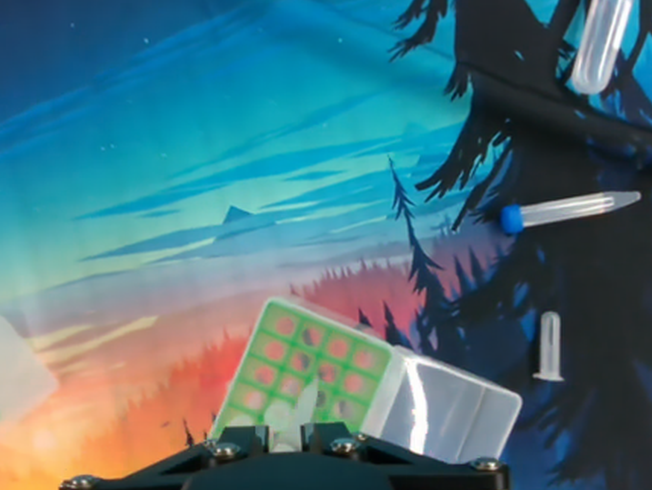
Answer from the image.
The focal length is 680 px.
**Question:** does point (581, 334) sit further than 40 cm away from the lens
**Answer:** Yes

